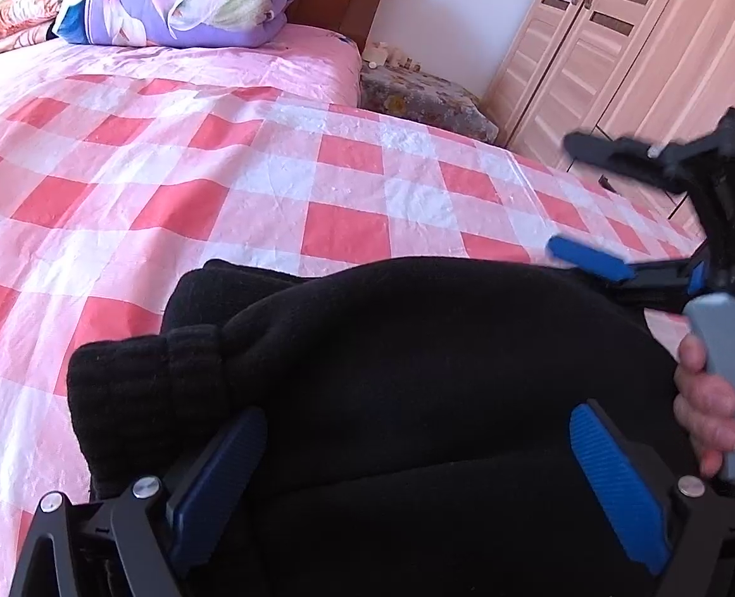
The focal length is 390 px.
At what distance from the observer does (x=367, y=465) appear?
4.49 inches

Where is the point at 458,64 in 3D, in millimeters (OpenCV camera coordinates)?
(385, -1085, 1549)

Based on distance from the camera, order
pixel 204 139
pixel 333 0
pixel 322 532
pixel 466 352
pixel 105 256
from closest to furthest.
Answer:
pixel 322 532
pixel 466 352
pixel 105 256
pixel 204 139
pixel 333 0

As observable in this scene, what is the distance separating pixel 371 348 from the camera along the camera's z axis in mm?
127

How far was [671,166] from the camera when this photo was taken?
11.5 centimetres

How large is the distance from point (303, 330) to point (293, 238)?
143mm

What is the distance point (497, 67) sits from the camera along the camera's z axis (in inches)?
60.80

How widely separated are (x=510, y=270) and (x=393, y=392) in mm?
77

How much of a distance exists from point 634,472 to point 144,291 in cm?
22.4

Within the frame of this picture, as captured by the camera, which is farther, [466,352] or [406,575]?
[466,352]

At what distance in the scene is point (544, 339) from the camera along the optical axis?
150 millimetres

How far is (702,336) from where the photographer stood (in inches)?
5.56

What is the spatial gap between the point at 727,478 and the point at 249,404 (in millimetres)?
213

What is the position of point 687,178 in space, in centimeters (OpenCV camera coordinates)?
(12.4, -4.8, 11.0)

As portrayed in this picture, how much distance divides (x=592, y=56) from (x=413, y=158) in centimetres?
109.1

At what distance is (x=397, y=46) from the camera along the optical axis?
1.483m

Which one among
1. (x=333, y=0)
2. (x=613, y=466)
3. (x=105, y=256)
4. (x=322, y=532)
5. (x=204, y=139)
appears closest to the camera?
(x=613, y=466)

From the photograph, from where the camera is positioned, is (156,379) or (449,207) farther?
(449,207)

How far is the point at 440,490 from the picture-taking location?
4.36 inches

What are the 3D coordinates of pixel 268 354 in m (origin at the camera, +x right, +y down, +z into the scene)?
(-0.028, 0.016, 0.108)

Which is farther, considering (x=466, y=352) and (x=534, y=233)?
(x=534, y=233)

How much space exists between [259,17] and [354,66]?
385mm

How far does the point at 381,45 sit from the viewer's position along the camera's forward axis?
4.704ft
